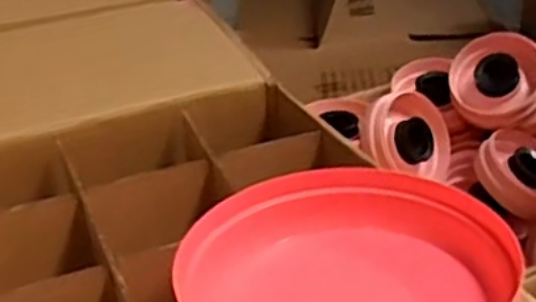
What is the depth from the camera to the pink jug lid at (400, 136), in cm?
107.8
